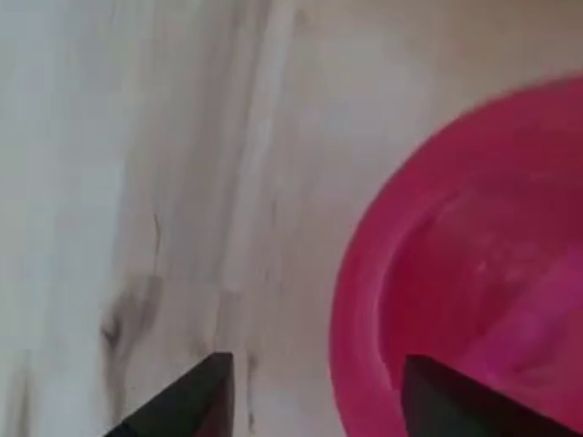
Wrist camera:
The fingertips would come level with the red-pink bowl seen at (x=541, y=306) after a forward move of 1.8 inches.
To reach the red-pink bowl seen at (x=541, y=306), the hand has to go right.
